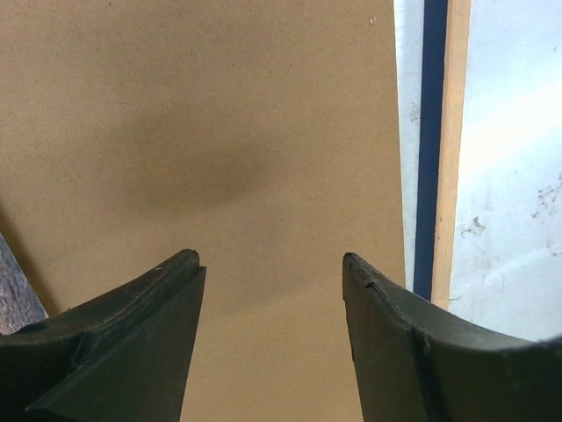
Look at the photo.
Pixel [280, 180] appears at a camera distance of 213 mm.
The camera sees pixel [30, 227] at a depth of 181 mm.
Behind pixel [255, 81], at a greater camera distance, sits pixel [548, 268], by 114 mm.
